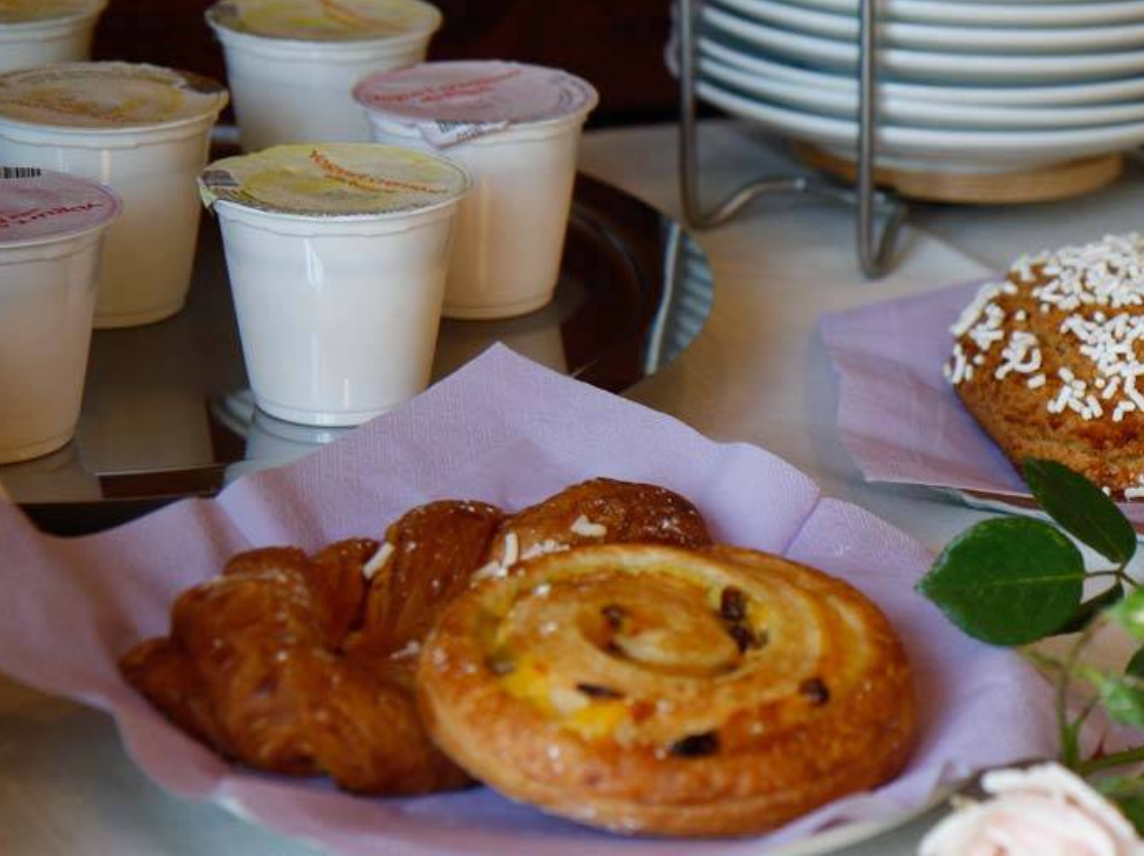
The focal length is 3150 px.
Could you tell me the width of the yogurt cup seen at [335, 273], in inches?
3.1 inches, roughly.
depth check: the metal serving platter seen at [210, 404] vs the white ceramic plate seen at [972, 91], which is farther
The white ceramic plate.
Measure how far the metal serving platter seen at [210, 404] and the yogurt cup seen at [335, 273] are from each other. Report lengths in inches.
It comes to 2.5 inches.
